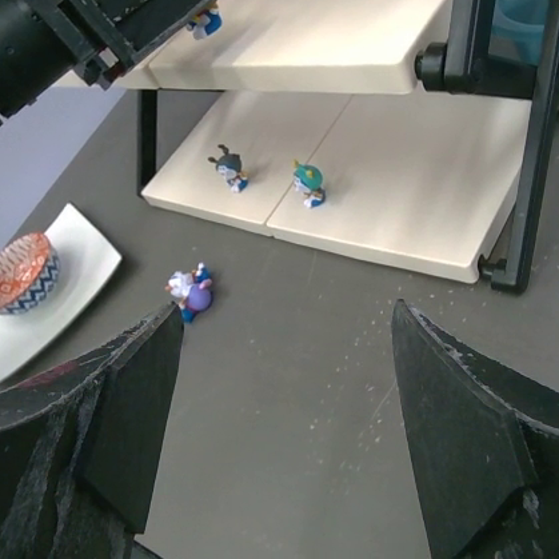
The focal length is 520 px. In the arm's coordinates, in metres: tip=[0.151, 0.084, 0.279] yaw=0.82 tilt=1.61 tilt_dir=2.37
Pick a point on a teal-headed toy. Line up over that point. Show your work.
Teal-headed toy: at (306, 175)
Going straight down, the gripper lands at: (469, 535)
Error right in the image ≈ -0.075 m
Error up in the image ≈ 0.308 m
Image right, in the arm's axes = (cos(yaw), sin(yaw)) = (cos(0.82), sin(0.82)) = (0.682, 0.731)
Image up, in the arm's axes = (-sin(yaw), cos(yaw)) = (-0.731, 0.682)
Move = error right × image right + error up × image up = -0.075 × (0.682, 0.731) + 0.308 × (-0.731, 0.682) = (-0.276, 0.155) m
Target = tip + move = (0.151, 0.084) + (-0.276, 0.155) = (-0.125, 0.239) m
Length of the move = √((-0.276)² + 0.155²) = 0.317 m
Lined up to begin with (within 0.02 m)? 0.317 ≥ 0.02, so no
